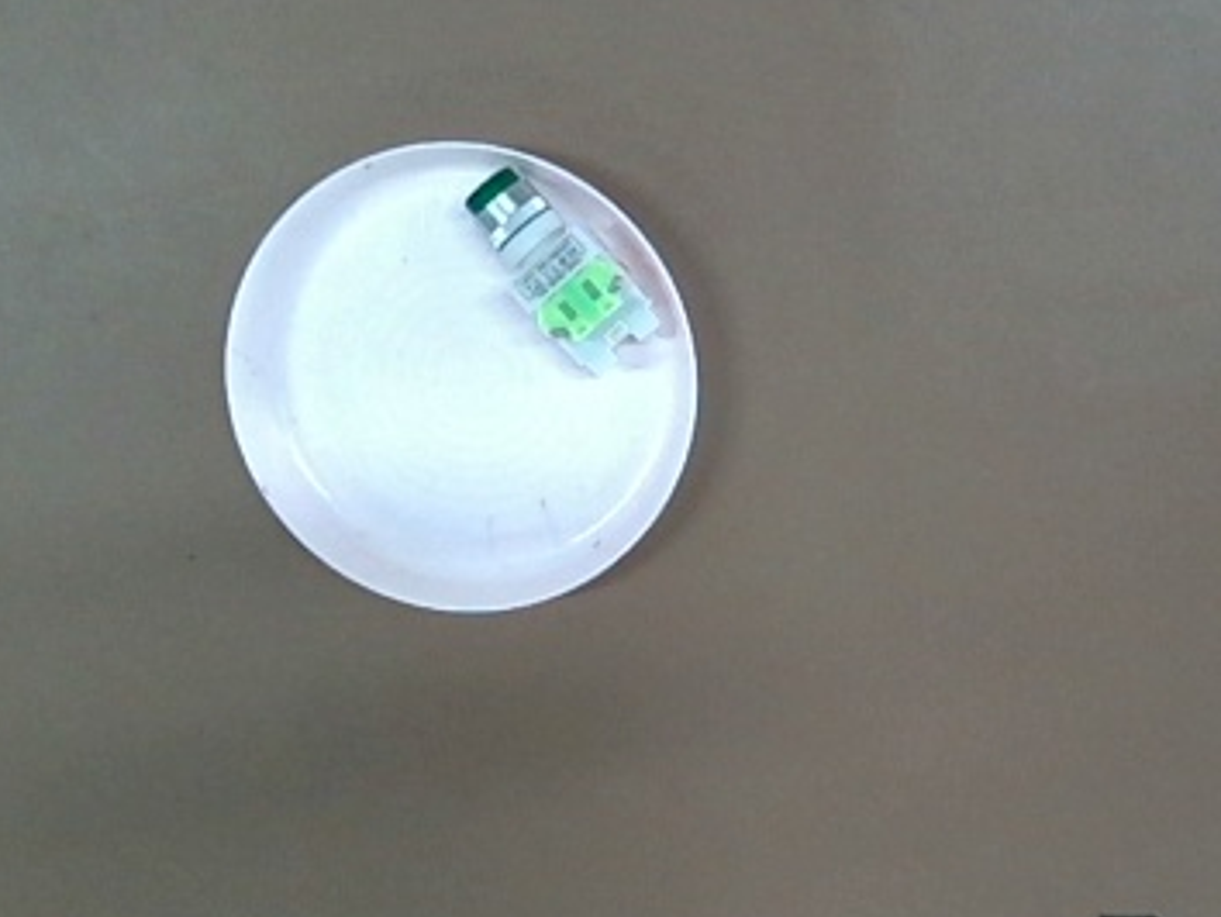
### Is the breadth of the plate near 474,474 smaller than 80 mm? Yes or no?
no

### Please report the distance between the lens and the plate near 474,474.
roughly 544 mm

